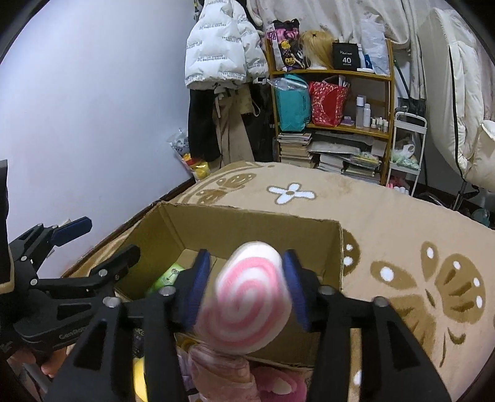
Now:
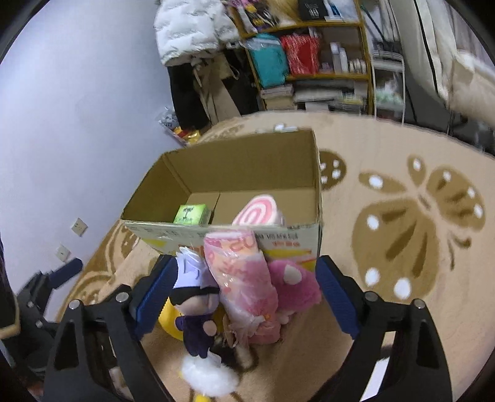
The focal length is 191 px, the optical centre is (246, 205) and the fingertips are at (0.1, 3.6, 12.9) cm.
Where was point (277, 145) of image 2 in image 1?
[292, 230]
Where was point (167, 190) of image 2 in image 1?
[159, 241]
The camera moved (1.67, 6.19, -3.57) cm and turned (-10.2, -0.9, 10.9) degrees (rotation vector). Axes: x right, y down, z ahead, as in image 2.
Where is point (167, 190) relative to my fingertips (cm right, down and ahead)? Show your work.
Same point in image 1: (159, 241)
Lens distortion: too large to triangulate
Depth by eye ≈ 31.0 cm
Right of the camera ≈ -13.8 cm
Down from the camera ≈ -2.5 cm
From the fingertips = (right, down, depth) - fingertips = (-13.8, -2.5, 31.0) - (0.1, 3.6, 12.9) = (-13.9, -6.1, 18.1) cm
If I closed now, would that point be between the fingertips? no
